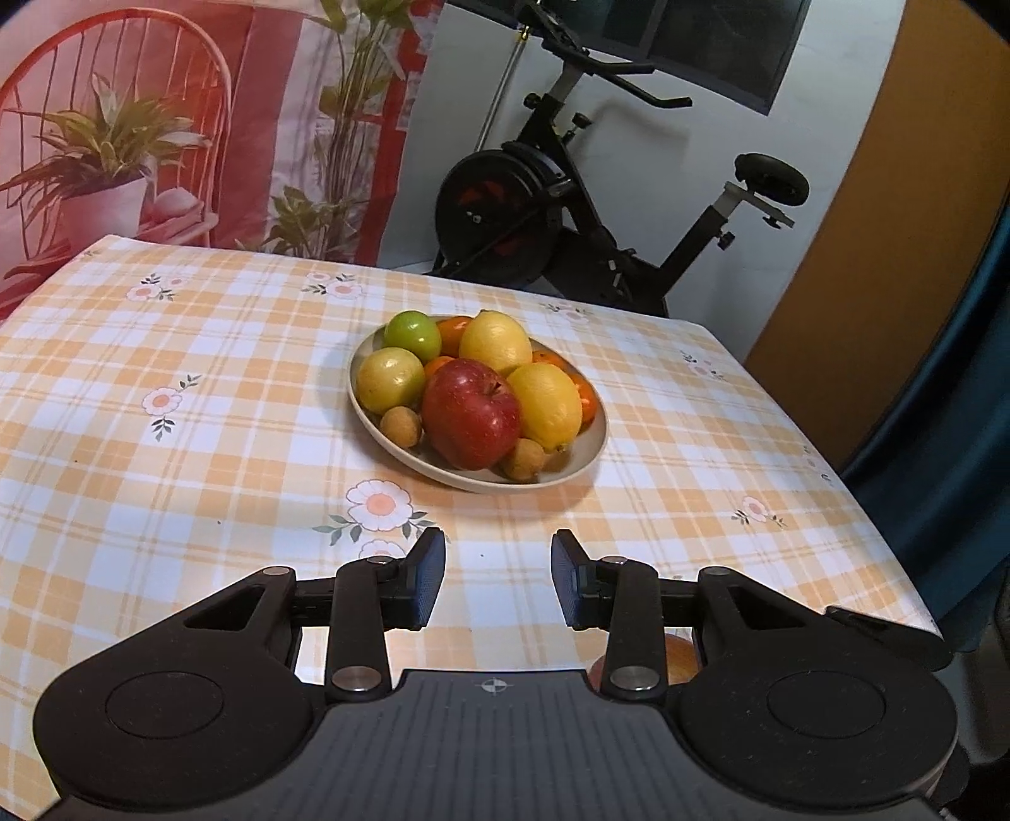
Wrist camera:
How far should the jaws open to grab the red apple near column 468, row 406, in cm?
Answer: 6 centimetres
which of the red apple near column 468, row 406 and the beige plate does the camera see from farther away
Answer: The beige plate
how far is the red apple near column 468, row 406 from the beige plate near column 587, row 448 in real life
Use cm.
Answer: 11 centimetres
